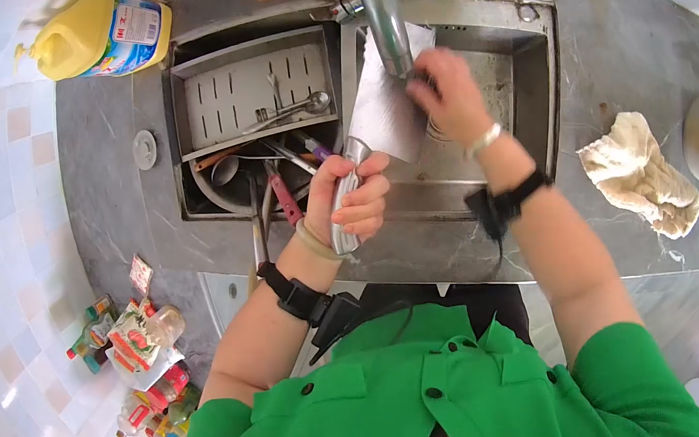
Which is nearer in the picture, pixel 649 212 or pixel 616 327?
pixel 616 327

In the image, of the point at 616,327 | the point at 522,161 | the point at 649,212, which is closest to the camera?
the point at 616,327

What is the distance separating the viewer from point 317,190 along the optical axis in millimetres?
328

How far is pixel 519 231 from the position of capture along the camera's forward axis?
31.5 cm

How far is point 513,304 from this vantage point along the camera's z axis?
52.6 centimetres

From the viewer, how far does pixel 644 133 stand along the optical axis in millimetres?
343

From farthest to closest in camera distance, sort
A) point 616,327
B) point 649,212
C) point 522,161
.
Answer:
point 649,212
point 522,161
point 616,327

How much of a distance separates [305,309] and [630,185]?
0.55 m

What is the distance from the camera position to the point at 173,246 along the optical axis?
65.3 centimetres

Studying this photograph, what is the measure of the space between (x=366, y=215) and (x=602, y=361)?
0.823 feet

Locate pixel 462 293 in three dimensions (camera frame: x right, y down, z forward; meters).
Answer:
(0.224, 0.151, 0.596)

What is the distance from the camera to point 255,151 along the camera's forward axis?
2.025 ft

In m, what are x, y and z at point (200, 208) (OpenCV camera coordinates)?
(-0.316, -0.024, 0.615)

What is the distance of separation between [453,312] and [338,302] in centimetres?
17.5

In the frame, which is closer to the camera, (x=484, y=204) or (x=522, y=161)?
(x=522, y=161)

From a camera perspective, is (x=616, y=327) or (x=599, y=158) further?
(x=599, y=158)

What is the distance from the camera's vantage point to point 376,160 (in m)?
0.32

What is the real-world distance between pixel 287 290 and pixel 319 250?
56 mm

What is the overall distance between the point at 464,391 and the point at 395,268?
0.35 meters

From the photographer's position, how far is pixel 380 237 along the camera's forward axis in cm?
53.8

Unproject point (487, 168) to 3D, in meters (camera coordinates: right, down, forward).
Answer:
(0.151, -0.057, 0.325)

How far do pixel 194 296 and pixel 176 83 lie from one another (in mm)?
476

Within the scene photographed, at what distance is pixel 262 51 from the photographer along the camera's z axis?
575 mm
